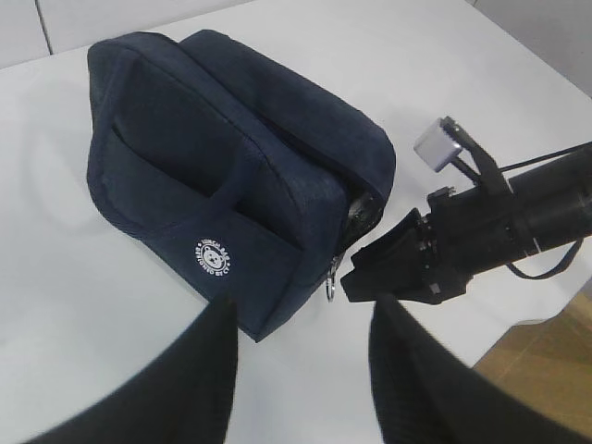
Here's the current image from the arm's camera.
For my depth test, please say which of the spot at 519,250 and the spot at 153,400 is the farther object. Reply in plain English.
=> Between the spot at 519,250 and the spot at 153,400, the one lying at greater depth is the spot at 519,250.
Seen from the camera, which is farther off, the spot at 162,340 or the navy lunch bag at 213,157? Reply in plain English.
=> In this photo, of the spot at 162,340 and the navy lunch bag at 213,157, the more distant one is the spot at 162,340.
How far is the spot at 317,384 from the navy lunch bag at 213,157? (in millimeters) Reply in plain English.
=> distance from the spot at 317,384 to the navy lunch bag at 213,157 is roughly 237 mm
What's the length of the vector from the spot at 126,182 to the spot at 162,340? (in millimeters) Reply in plain English.
=> The estimated distance from the spot at 162,340 to the spot at 126,182 is 148 mm.
How far is the spot at 87,46 from me, looking through this camera? (in millimeters) Reply in plain English.
=> The depth of the spot at 87,46 is 582 mm.
Which has the lower depth value, the spot at 126,182 or the spot at 317,384? Reply in plain English.
=> Looking at the spot at 126,182 and the spot at 317,384, the camera sits closer to the spot at 126,182.
What's the range from the camera to the spot at 235,425? (in millimeters) Reply in plain English.
=> Relative to the camera, the spot at 235,425 sits at a depth of 388 mm.
